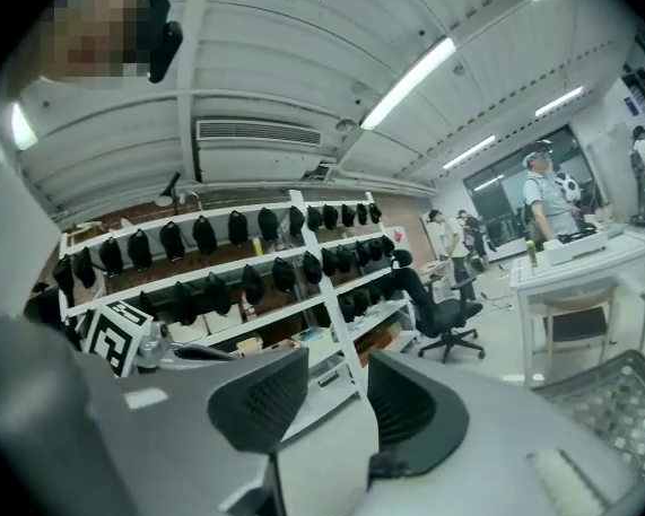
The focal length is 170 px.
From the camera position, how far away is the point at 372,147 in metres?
2.407

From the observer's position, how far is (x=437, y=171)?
355.6 centimetres

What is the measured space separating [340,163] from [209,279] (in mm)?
2244

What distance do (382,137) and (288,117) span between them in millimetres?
1445

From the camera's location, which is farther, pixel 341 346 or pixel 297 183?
pixel 297 183

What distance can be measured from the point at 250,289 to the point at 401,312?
1.742 m

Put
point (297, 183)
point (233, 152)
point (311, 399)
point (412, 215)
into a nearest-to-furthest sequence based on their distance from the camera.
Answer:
point (311, 399) < point (233, 152) < point (297, 183) < point (412, 215)

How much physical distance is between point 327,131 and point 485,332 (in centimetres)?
298.7

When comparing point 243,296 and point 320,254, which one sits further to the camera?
point 320,254

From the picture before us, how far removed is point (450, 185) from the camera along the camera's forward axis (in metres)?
3.877

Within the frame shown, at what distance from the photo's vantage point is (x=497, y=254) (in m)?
3.077

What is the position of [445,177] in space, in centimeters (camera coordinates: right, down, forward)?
(346.1, -237.2, 393.4)

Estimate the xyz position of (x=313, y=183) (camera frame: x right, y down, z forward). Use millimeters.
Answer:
(-138, -1058, 2330)

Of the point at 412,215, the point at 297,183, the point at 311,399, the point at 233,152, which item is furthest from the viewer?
the point at 412,215

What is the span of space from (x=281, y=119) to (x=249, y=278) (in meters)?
1.717

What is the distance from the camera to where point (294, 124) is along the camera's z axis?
5.566 ft

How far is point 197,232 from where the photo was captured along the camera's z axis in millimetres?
1004

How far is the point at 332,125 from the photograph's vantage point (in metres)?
1.846

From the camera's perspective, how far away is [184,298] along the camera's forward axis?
83.7 centimetres

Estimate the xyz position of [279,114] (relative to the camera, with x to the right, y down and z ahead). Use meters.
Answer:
(-0.481, -1.519, 1.513)

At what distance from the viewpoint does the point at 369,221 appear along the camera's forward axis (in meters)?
1.936

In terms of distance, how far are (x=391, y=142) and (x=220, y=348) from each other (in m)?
3.509

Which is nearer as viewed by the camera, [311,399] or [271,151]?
[311,399]
